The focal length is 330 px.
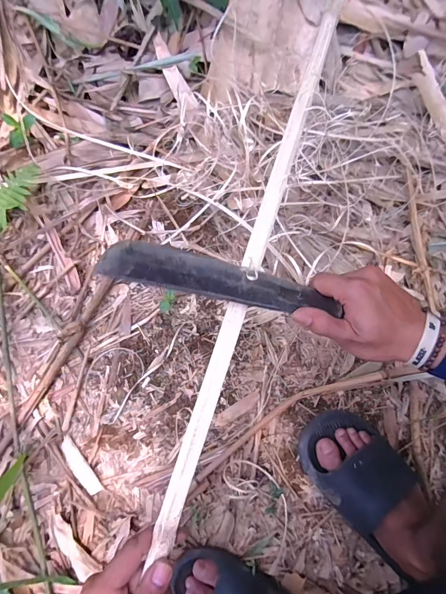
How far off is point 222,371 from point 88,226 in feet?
1.313

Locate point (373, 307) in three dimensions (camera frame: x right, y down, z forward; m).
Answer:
(0.132, 0.010, 0.287)

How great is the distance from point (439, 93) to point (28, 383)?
86.6 centimetres

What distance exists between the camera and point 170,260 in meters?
0.260

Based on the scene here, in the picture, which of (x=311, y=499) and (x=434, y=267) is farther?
(x=434, y=267)

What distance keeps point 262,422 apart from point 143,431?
177 millimetres

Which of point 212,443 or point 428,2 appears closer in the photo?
point 212,443

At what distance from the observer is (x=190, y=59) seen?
652 mm

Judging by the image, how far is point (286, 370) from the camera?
1.688 feet

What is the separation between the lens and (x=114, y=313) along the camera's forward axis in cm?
53.3

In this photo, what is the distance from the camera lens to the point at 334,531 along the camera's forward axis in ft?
1.480

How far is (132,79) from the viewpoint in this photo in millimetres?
668

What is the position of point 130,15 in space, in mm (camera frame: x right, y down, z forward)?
(-182, -557, 710)

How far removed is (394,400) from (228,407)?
265 mm

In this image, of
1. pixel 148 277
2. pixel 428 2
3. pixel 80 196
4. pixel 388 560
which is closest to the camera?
pixel 148 277

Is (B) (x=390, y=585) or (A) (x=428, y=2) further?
(A) (x=428, y=2)

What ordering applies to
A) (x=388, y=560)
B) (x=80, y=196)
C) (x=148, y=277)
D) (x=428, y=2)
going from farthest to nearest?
1. (x=428, y=2)
2. (x=80, y=196)
3. (x=388, y=560)
4. (x=148, y=277)

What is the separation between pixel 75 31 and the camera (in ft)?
2.301

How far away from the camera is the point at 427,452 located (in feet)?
1.610

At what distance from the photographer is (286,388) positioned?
50.6cm

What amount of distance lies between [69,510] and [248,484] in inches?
10.20

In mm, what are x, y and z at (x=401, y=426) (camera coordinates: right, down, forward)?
(277, 202, 498)

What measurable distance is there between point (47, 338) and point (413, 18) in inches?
36.98
